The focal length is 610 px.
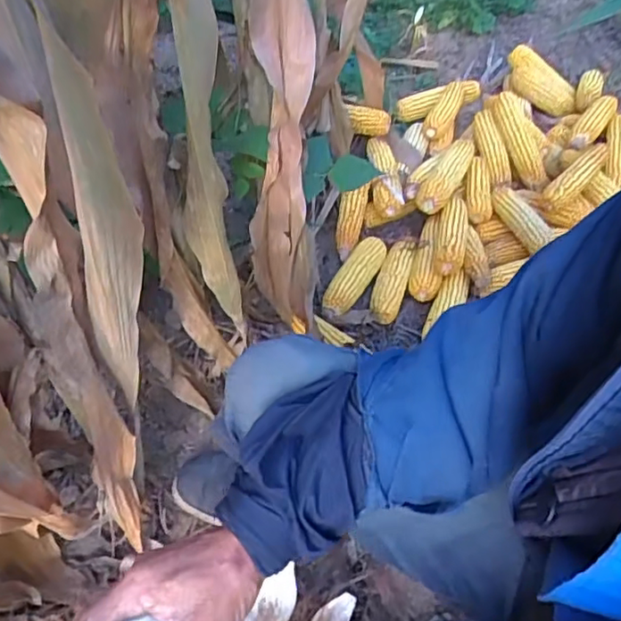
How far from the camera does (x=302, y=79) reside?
2.547 feet

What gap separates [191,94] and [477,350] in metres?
0.398

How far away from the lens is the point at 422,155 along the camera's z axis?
137.4cm

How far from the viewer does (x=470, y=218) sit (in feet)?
4.050

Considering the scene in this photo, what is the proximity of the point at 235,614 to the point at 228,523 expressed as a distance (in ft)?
0.183

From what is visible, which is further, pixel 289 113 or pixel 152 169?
pixel 289 113

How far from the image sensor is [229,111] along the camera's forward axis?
90.2 cm

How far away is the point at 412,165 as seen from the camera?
1347 mm

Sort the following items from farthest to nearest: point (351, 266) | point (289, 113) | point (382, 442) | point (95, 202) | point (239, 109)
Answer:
point (351, 266)
point (239, 109)
point (289, 113)
point (95, 202)
point (382, 442)

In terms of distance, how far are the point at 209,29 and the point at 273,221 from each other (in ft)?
1.201

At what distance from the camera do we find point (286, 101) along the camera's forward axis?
2.617 feet

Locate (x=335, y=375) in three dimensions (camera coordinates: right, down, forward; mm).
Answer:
(19, 51, 480)

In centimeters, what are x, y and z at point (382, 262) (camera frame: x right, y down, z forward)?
(13.9, -9.3, 118.5)

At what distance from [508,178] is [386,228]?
0.899 ft

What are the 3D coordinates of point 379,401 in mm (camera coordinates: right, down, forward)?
(49, 64, 433)

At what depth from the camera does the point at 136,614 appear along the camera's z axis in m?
0.391

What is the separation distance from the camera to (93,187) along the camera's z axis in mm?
506

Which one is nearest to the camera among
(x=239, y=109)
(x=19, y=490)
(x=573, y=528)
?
(x=573, y=528)

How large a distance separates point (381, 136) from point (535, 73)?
1.447ft

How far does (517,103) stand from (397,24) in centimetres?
54.8

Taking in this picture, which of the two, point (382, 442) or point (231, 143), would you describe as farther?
point (231, 143)

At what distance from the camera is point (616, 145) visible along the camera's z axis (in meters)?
1.272

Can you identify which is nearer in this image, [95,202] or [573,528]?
[573,528]
